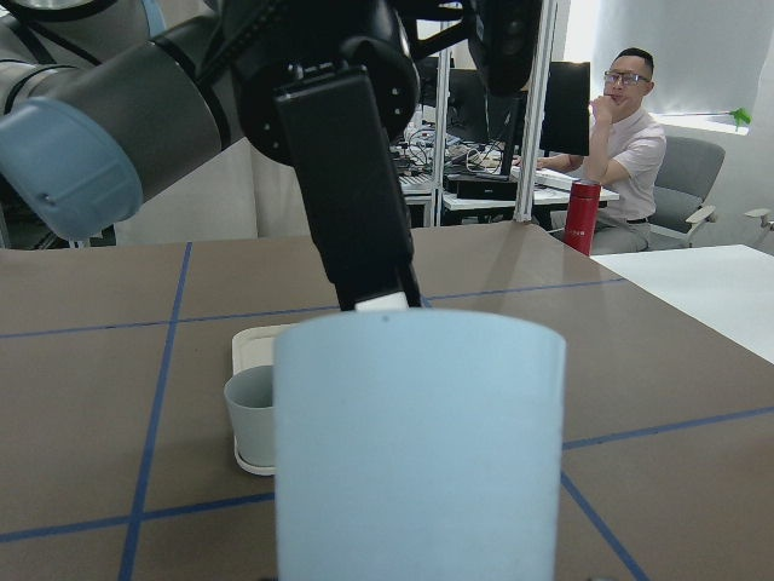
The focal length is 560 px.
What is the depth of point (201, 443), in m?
0.59
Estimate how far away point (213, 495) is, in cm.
52.4
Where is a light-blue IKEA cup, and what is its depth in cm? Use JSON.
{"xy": [417, 416], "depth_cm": 11.7}
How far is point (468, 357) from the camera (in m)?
0.12
